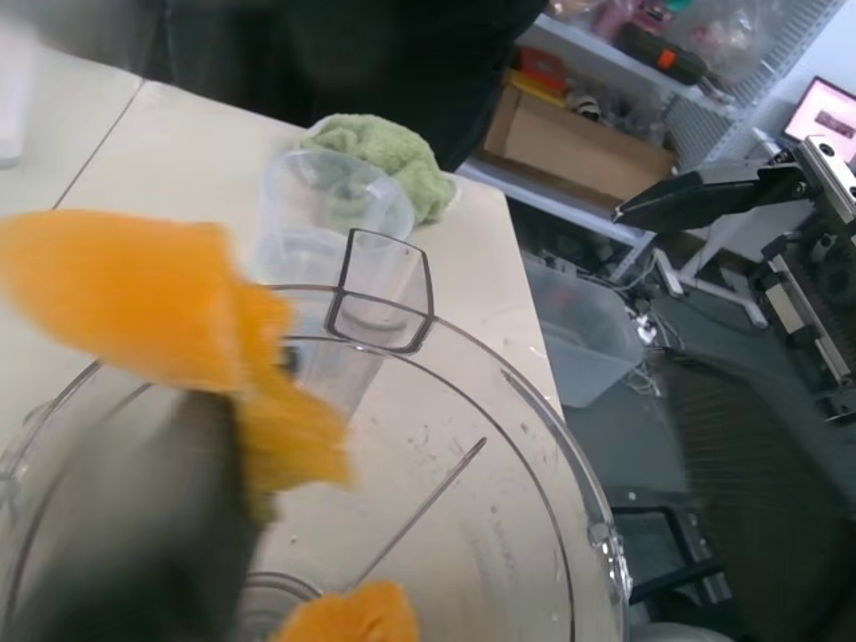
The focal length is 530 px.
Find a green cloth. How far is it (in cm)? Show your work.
Pixel: (372, 139)
Edges: (327, 119), (450, 200)
Apparent span = √((450 − 327)² + (200 − 119)²) = 147 px
True span ≈ 14.4 cm
Distance = focal length × true span / apparent span = 530 × 14.4 / 147 = 51.9 cm
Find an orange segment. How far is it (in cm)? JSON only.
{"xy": [376, 614], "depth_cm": 19.2}
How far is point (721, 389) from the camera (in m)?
0.079
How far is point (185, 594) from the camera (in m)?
0.060
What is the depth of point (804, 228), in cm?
18.2
